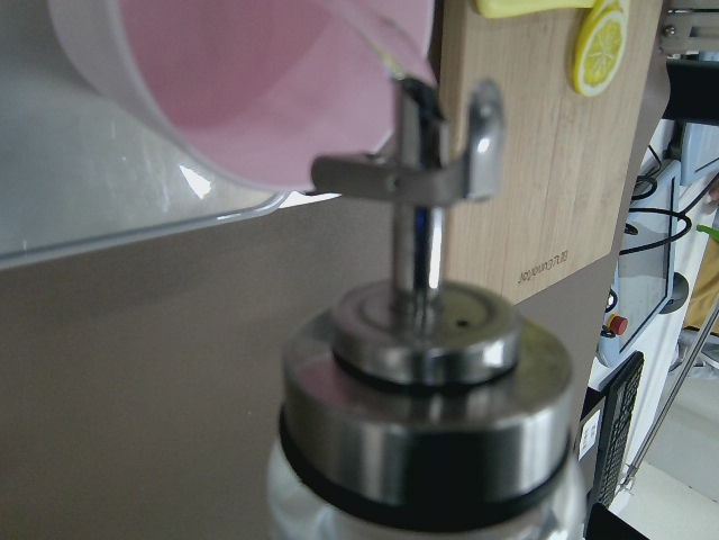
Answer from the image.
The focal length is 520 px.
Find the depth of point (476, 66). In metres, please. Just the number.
0.297
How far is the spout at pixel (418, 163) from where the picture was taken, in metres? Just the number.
0.109
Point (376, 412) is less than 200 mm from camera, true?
yes
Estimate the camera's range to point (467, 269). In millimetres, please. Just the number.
359
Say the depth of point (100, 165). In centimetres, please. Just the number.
16.9
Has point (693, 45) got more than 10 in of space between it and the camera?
yes
